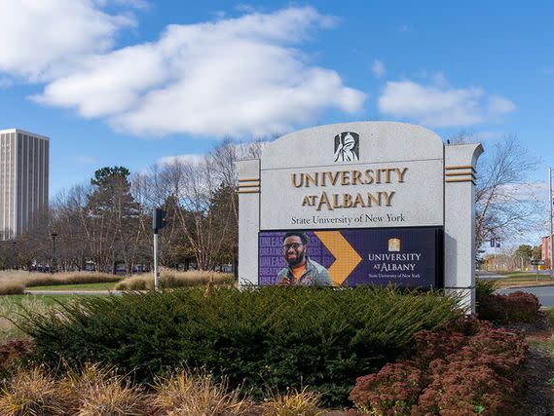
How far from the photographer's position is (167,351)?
7094mm

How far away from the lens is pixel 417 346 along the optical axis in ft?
23.4

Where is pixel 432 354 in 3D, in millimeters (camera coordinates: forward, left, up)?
(6900, -1769, -1658)

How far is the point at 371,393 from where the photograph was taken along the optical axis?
18.6ft

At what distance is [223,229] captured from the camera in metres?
48.0

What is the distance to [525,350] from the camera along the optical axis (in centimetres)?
791

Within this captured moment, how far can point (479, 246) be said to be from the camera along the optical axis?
41.6 meters

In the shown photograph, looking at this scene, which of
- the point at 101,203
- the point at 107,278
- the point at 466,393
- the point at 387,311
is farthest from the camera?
the point at 101,203

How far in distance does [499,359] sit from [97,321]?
4.83 m

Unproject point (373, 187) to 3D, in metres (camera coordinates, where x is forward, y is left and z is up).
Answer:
(12.49, -1.98, 0.42)

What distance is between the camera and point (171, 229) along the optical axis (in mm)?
56279

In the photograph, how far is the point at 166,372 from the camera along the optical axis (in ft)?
23.1

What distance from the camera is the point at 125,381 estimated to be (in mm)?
7223

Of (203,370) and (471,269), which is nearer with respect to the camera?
(203,370)

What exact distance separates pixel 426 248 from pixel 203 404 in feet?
23.5

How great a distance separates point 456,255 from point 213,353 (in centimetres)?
661

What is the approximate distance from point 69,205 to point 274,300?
70.8m

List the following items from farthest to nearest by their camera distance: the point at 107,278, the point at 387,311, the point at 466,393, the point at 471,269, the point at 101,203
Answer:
the point at 101,203
the point at 107,278
the point at 471,269
the point at 387,311
the point at 466,393

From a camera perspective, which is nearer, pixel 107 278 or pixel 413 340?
pixel 413 340

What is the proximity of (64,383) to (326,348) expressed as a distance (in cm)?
290

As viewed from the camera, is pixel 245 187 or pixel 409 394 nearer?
pixel 409 394

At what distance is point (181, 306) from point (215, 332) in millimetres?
1286

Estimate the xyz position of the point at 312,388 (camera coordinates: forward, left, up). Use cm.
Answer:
(653, -38, -193)
